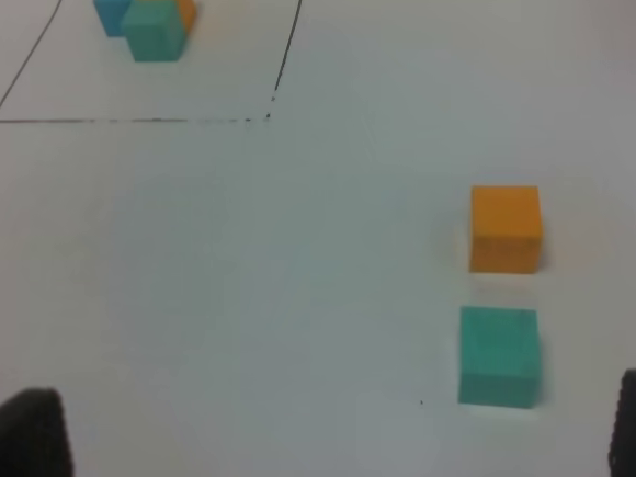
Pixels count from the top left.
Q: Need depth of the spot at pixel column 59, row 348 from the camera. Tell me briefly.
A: About 424 mm from the camera.
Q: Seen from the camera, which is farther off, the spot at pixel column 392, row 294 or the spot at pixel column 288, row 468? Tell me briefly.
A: I think the spot at pixel column 392, row 294.
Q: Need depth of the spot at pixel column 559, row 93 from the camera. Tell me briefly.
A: Somewhere near 529 mm.
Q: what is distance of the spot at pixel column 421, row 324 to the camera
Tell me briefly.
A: It's 411 mm away.
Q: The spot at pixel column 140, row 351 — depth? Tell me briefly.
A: It's roughly 417 mm from the lens.
